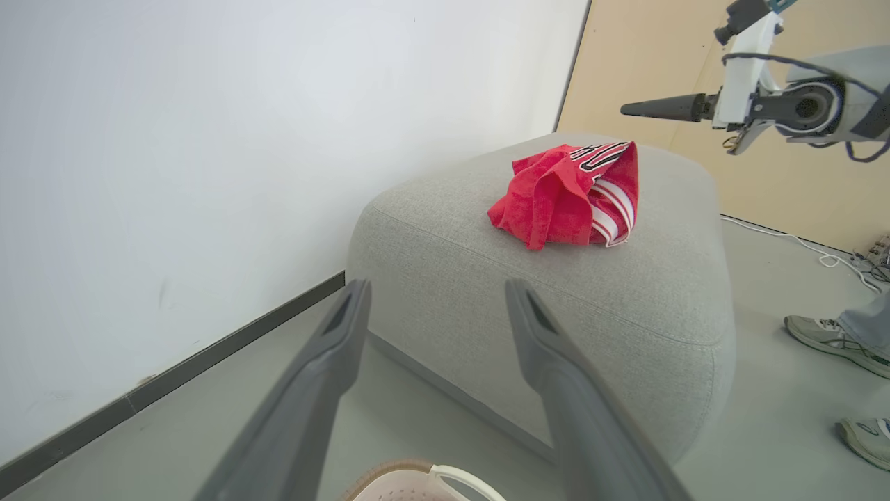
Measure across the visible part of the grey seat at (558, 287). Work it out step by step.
Physical size ~ 53.3 cm
Endpoints: (348, 255), (733, 315)
Apparent size = sqrt((733 - 348)**2 + (315 - 255)**2) = 390 px
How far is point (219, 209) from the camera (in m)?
0.532
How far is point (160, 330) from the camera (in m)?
0.520
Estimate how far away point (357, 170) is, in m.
0.756
